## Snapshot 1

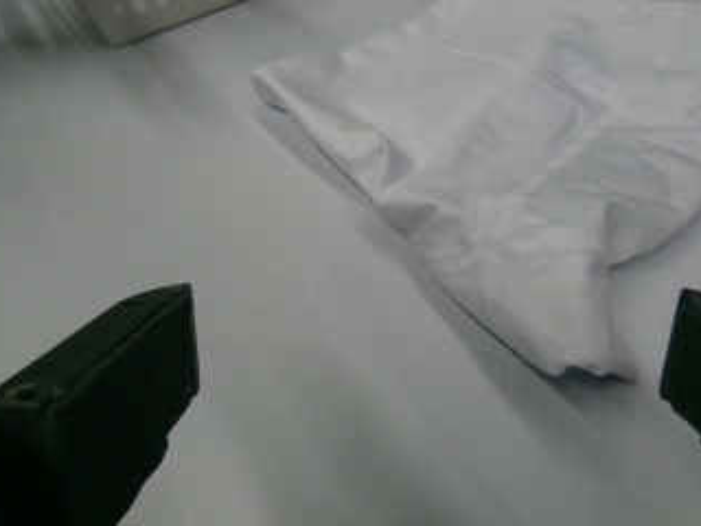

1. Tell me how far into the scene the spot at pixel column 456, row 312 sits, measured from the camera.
17.5 centimetres
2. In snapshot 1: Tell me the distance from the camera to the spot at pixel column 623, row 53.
25.9 centimetres
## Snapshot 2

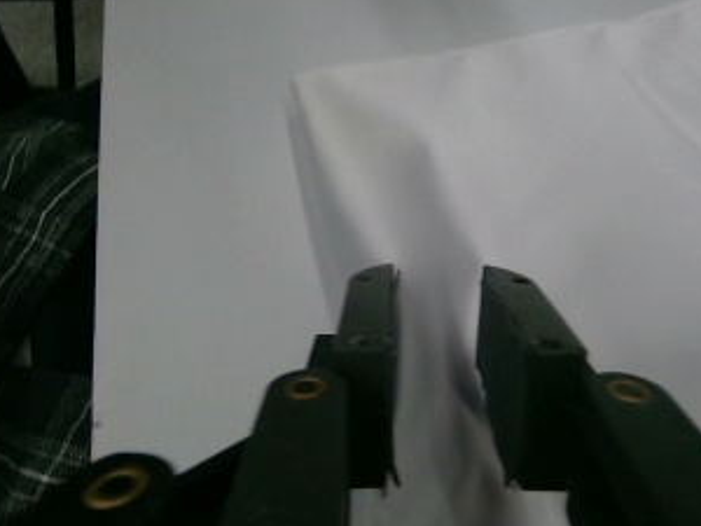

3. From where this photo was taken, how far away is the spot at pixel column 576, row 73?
16.8 centimetres
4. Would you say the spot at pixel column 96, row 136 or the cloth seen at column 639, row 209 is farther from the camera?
The spot at pixel column 96, row 136
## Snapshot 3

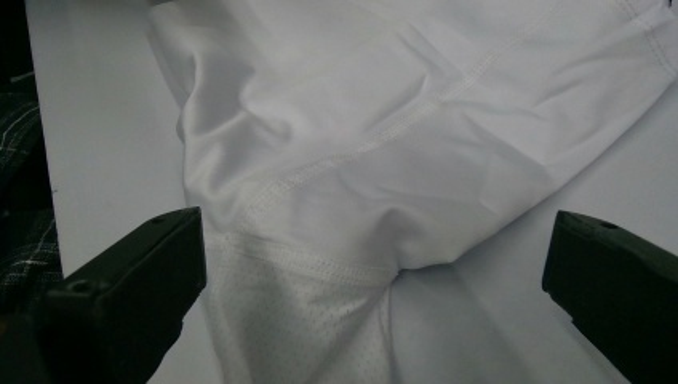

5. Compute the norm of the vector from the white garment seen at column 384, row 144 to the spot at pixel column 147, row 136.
11.8 centimetres
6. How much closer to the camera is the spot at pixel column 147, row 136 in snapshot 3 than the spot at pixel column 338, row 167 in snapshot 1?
6.2 centimetres
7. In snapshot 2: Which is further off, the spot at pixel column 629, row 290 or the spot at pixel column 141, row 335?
The spot at pixel column 141, row 335
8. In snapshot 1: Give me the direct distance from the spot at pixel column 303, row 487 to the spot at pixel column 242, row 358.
5.2 centimetres
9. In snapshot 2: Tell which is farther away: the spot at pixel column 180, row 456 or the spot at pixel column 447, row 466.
The spot at pixel column 180, row 456
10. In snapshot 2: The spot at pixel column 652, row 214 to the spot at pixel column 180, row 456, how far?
14.5 centimetres
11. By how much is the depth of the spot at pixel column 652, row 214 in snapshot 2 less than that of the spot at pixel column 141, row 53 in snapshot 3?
7.1 centimetres
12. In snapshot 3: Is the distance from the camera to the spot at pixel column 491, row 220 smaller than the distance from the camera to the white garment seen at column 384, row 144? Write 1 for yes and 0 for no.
1
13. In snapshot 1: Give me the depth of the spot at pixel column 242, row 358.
17.5 centimetres
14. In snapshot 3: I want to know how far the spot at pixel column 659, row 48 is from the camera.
15.3 centimetres
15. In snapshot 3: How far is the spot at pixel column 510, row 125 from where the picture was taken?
13.8 centimetres
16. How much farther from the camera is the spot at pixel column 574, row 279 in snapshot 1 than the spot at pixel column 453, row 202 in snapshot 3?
2.3 centimetres
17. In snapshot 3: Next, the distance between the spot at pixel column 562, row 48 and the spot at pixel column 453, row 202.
9.7 centimetres
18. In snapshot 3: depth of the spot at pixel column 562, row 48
15.8 centimetres
